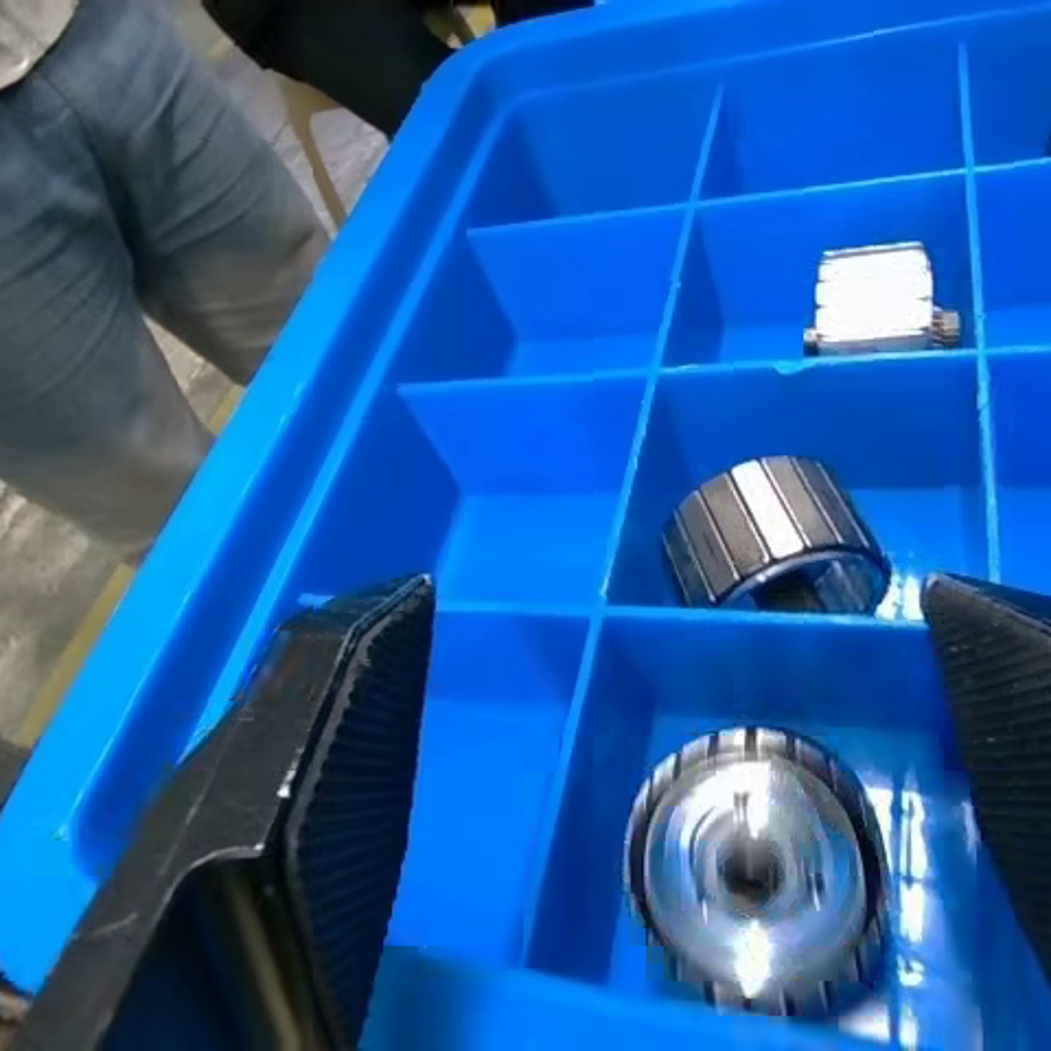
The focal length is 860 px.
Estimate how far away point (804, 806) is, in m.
0.110
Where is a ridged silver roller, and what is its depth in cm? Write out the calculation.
Position in the image: (771, 535)
Endpoints: (666, 527), (872, 537)
Size in the image = √((872 - 666)² + (537 - 527)²) = 206 px
Real size ≈ 3.4 cm
Depth = focal length · real size / size in the image = 860 · 3.4 / 206 = 14.2 cm
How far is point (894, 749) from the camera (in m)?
0.137
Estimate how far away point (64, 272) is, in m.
0.589
